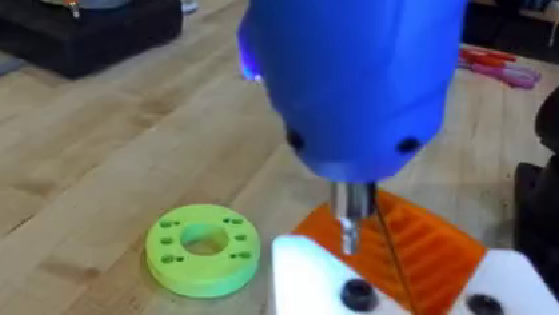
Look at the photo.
The depth of the black screw seen at <358, 294> is 11.6 centimetres.
From the camera's viewpoint, the farther of pixel <8, 80> and pixel <206, 31> is pixel <206, 31>.
From where the picture was taken, pixel <59, 120> is about 52.0 centimetres away.
Weighing pixel <336, 106> against pixel <484, 259> for camera distance, the nearer is pixel <336, 106>.
In this photo, of pixel <120, 200> and pixel <396, 266>, the more distant one is pixel <120, 200>.
The Euclidean distance from pixel <484, 259> to the black screw seen at <358, 294> measures 3.7 centimetres.
